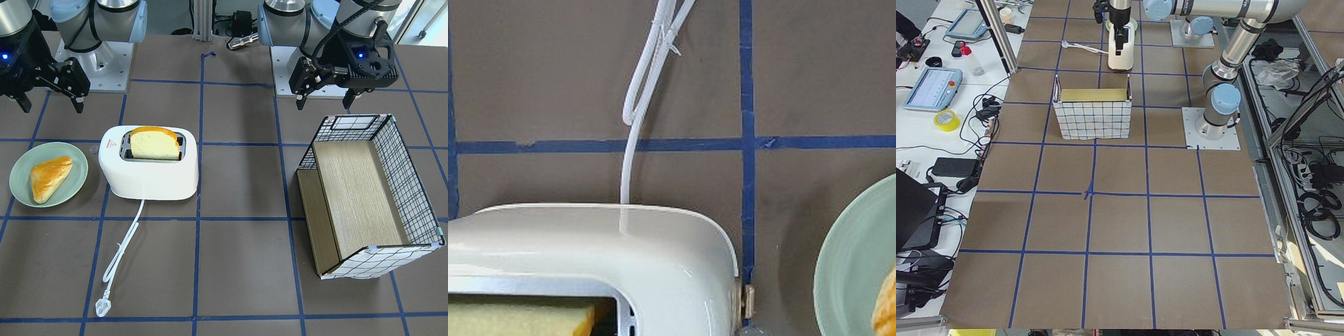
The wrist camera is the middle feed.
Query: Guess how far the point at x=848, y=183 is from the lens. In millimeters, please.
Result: Around 460mm
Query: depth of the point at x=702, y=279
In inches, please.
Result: Around 13.0in
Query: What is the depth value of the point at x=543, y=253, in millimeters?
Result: Around 331mm
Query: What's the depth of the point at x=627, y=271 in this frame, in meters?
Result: Around 0.322m
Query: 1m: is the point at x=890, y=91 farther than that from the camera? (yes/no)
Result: No
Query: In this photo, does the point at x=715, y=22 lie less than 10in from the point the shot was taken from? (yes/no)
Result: No
